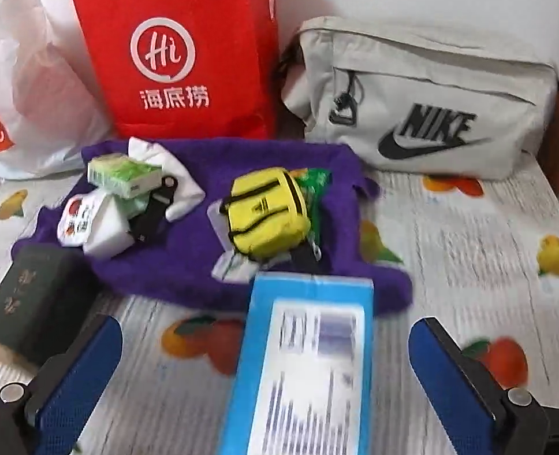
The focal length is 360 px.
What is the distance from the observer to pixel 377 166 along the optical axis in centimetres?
42.0

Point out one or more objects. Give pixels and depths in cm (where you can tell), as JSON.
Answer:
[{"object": "yellow pouch", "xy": [268, 210], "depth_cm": 33.9}, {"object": "blue packet", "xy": [305, 375], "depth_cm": 20.9}, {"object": "purple towel", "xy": [196, 265]}]

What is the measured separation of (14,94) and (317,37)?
37.8 centimetres

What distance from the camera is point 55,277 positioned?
265 millimetres

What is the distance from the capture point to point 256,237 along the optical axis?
12.40 inches

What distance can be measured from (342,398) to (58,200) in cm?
43.9

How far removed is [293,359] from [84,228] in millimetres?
253

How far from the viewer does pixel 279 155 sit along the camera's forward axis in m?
0.422

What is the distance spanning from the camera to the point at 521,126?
1.147 ft

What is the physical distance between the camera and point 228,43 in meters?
0.351

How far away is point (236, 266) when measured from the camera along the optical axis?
0.322m

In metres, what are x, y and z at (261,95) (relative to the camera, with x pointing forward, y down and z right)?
(0.399, -0.155, -0.020)

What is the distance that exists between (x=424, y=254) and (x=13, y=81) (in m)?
0.519

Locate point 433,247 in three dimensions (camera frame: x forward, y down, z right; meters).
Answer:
(0.345, 0.022, 0.161)

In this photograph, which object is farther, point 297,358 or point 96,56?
point 96,56

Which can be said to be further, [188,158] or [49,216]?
[188,158]

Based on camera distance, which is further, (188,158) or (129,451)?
(188,158)

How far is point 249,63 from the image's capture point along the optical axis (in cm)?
36.8
